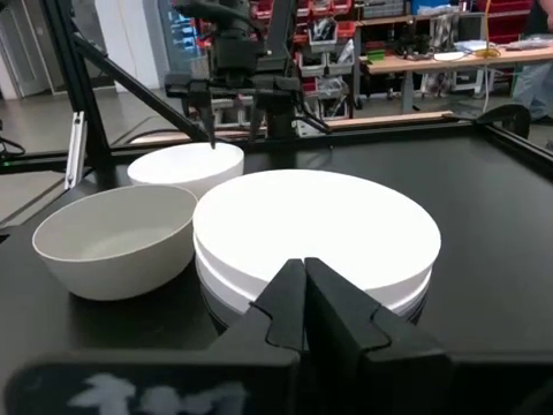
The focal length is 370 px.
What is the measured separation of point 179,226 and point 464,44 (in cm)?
254.5

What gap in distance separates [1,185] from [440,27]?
379.5 centimetres

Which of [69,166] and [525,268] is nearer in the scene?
[525,268]

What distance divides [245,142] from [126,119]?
357.8 centimetres

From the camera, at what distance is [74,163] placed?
0.65 m

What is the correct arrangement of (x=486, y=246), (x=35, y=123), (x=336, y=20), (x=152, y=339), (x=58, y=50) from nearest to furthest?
1. (x=152, y=339)
2. (x=486, y=246)
3. (x=58, y=50)
4. (x=336, y=20)
5. (x=35, y=123)

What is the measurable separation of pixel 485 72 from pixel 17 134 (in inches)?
172.35

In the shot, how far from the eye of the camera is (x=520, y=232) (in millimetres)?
392

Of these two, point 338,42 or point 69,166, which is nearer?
point 69,166

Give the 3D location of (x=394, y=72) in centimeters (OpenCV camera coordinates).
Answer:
(64.4, -74.1, 206.3)

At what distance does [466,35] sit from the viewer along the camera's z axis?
2.75 m

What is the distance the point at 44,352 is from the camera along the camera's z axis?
0.30 meters

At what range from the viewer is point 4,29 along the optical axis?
14.903 feet

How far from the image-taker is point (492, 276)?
335mm

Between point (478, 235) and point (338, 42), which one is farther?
point (338, 42)

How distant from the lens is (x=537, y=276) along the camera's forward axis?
0.33m

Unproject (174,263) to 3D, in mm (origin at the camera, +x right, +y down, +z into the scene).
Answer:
(-97, 53, 352)

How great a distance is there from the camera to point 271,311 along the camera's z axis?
0.07m

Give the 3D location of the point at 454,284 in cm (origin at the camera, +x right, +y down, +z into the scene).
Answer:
(15.5, 6.7, 33.0)

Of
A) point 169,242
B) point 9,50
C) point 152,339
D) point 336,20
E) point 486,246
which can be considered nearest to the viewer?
point 152,339

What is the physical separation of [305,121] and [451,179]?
30.1 centimetres

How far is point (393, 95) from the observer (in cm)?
364.7

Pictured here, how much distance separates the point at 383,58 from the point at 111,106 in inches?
136.95
